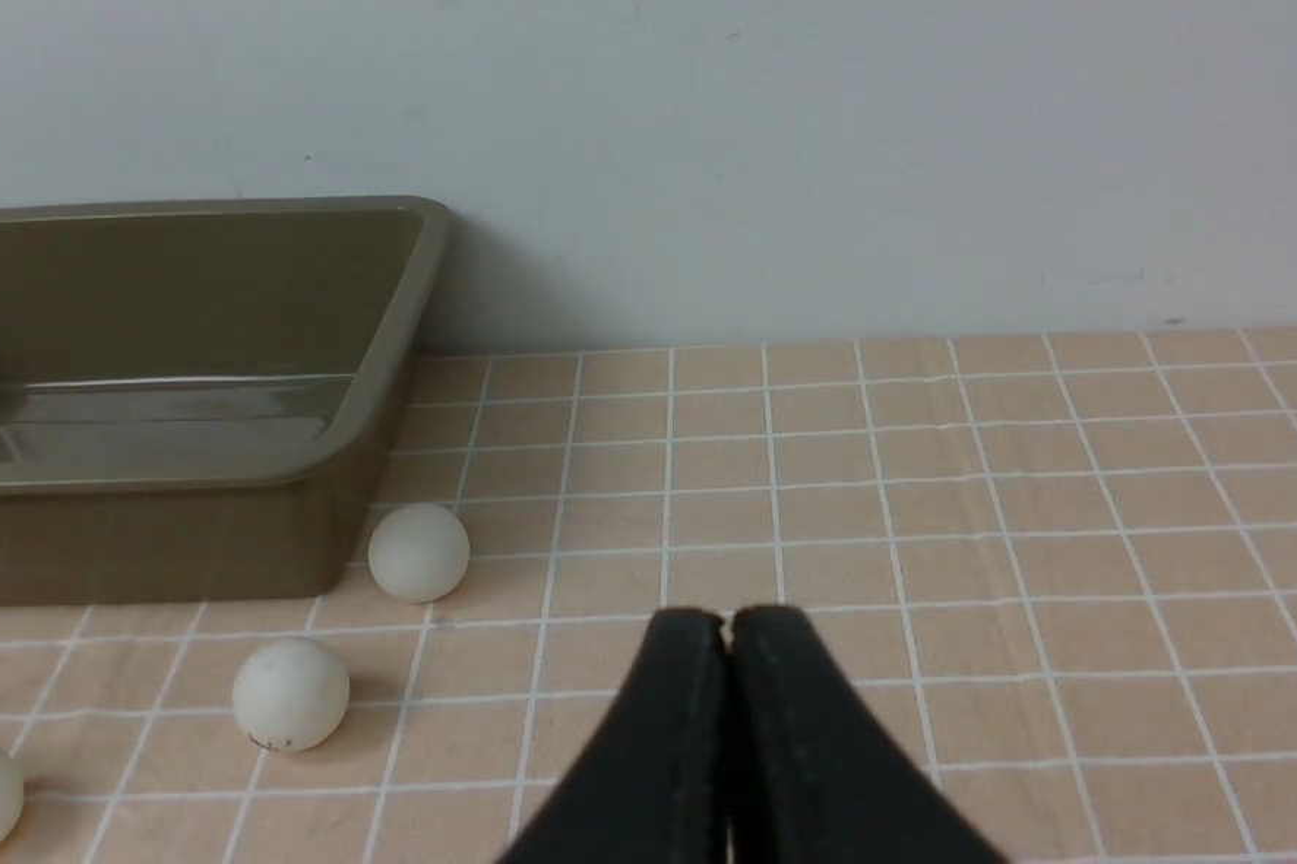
Input: Grasp planning: width of the ball at 417,540? (Unit: cm) Answer in JSON.
Output: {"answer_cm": 4.0}
Input: Tell me how far into the scene the ball at 417,540 sits, measured from the camera. (Unit: cm) Answer in JSON.
Output: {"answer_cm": 52.5}
